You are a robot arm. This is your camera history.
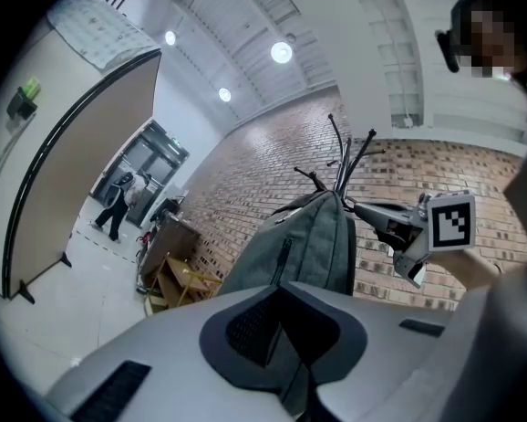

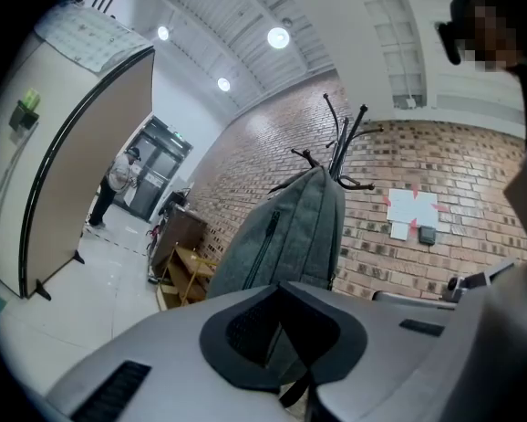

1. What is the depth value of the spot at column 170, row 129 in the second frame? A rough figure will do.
Around 3.5 m
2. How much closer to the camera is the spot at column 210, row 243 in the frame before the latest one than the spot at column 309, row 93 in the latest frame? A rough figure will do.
0.5 m
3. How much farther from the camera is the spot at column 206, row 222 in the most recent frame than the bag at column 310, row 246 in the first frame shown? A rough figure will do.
1.7 m
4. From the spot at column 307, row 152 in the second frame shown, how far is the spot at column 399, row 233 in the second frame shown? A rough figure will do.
Around 0.6 m
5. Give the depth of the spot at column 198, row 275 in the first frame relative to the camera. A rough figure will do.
Around 0.9 m
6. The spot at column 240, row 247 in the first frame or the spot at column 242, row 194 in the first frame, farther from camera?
The spot at column 242, row 194 in the first frame
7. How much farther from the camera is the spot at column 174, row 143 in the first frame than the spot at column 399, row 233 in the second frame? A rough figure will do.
3.2 m
